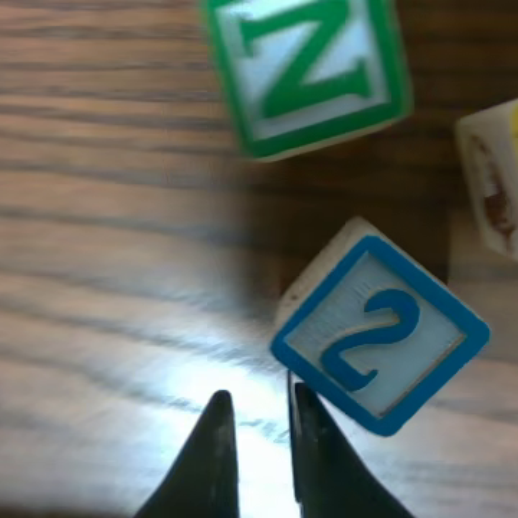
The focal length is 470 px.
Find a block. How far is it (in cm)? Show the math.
Position in the image: (308, 52)
Endpoints: (222, 84), (401, 45)
Size in pixels = sqrt((401 - 222)**2 + (84 - 45)**2) = 183 px
True size ~ 3.0 cm
Depth = focal length * true size / size in pixels = 470 * 3.0 / 183 = 7.7 cm
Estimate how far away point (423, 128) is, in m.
0.105
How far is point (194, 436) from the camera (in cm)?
7.5
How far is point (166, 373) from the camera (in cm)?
12.5
